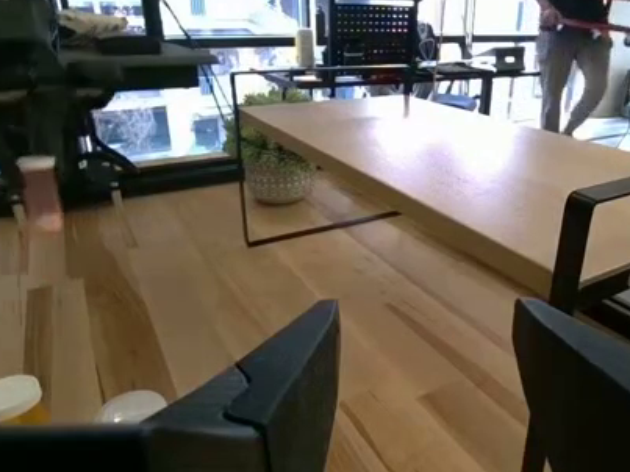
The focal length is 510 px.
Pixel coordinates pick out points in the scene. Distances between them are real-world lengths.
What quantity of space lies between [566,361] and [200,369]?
12.95 inches

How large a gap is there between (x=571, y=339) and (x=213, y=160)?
774 mm

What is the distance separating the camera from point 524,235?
0.210m

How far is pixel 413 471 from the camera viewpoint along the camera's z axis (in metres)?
0.281

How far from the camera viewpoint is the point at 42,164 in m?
0.439

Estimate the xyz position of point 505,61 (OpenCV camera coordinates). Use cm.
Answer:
(113.9, -104.2, 288.1)

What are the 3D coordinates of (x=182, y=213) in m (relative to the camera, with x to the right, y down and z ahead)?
(-0.162, -0.028, 0.659)

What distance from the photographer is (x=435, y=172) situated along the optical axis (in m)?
0.295

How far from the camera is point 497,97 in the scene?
3.700m

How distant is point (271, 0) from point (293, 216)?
10.904ft

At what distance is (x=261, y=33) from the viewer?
359.0 centimetres

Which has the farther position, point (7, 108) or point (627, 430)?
point (7, 108)

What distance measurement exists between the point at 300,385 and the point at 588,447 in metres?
0.044

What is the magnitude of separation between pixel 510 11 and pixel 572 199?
194.82 inches

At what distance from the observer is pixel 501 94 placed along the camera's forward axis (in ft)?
12.137

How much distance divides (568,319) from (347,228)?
1.669 feet

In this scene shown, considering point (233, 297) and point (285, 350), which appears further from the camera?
point (233, 297)

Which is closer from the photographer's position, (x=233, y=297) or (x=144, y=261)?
(x=233, y=297)

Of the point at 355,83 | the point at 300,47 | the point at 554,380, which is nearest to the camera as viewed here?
the point at 554,380

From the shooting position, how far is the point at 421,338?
0.396 metres

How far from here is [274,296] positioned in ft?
1.522

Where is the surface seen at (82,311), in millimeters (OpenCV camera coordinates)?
(-192, 63, 453)

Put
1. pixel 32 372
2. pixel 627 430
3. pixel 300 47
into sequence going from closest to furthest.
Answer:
pixel 627 430 → pixel 32 372 → pixel 300 47
